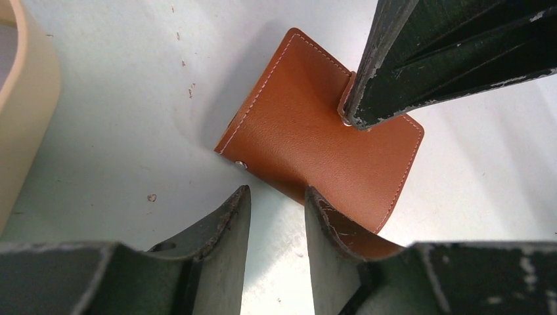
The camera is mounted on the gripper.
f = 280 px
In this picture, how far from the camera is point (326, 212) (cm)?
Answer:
Roughly 10.2 centimeters.
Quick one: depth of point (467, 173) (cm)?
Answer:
Roughly 22.5 centimeters.
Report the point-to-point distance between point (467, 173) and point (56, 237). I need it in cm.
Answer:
Roughly 26.9 centimeters.
